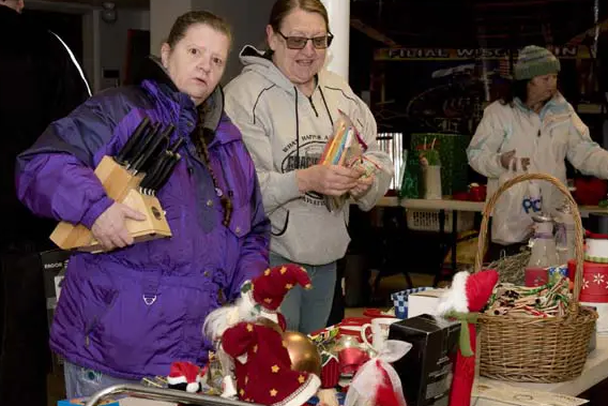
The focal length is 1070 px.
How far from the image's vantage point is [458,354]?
6.36 feet

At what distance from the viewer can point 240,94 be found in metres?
3.18

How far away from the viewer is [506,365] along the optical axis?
2381mm

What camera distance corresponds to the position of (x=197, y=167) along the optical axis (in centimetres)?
246

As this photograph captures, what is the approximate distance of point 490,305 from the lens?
238cm

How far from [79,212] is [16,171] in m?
0.22

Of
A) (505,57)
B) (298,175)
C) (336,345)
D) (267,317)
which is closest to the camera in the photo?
(267,317)

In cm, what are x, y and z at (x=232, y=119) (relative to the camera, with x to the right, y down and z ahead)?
(-21, -25, 317)

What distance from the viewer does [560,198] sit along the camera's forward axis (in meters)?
5.52

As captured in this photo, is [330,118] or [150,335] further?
[330,118]

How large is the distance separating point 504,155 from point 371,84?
634cm

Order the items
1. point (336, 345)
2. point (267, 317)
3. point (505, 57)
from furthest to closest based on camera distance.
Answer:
point (505, 57), point (336, 345), point (267, 317)

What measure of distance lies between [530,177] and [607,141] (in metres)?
8.19

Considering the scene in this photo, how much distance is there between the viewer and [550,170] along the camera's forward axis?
5368 millimetres

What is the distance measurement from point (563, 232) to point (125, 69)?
35.1 feet

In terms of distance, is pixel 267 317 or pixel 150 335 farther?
pixel 150 335

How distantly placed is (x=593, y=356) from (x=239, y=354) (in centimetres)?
118

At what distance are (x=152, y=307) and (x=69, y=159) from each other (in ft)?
1.21

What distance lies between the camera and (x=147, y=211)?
2263 millimetres

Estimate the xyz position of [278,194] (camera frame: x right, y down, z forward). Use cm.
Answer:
(-7, -2, 303)

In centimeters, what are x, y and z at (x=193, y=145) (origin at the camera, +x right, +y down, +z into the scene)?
(-26, -13, 247)

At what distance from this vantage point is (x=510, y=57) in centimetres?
1092

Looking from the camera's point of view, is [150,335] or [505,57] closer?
[150,335]
